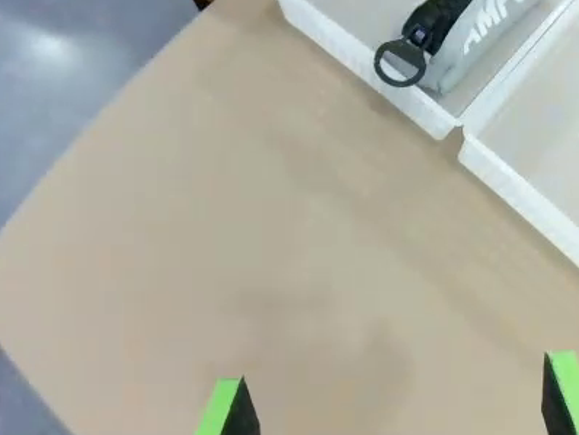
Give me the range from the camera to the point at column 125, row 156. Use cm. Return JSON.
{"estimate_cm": 48.1}
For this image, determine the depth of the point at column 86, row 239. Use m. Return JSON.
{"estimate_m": 0.470}
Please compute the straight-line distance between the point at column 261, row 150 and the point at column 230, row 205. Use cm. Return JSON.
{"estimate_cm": 5.6}
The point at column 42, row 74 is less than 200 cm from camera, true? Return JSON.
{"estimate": true}
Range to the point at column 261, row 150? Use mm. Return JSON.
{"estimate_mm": 472}
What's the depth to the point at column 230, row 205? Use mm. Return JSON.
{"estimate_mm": 465}
